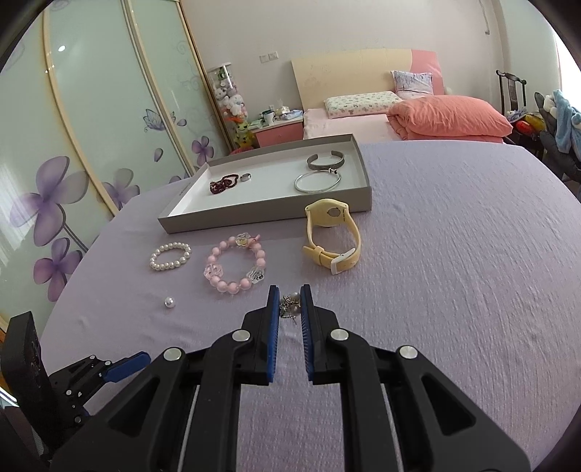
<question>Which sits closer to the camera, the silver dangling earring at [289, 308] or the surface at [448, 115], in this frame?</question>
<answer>The nearer one is the silver dangling earring at [289, 308].</answer>
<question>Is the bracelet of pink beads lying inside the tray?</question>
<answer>No, the pink beaded bracelet is lying outside the tray, on the flat grey surface.</answer>
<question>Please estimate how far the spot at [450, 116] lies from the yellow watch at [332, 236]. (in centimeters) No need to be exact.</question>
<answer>About 110 cm.</answer>
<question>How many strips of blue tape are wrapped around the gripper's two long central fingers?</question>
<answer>Two</answer>
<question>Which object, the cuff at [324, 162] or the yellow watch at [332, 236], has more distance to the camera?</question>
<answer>The cuff is more distant.</answer>
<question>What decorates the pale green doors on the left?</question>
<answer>They have large purple flowers and butterflies on them.</answer>
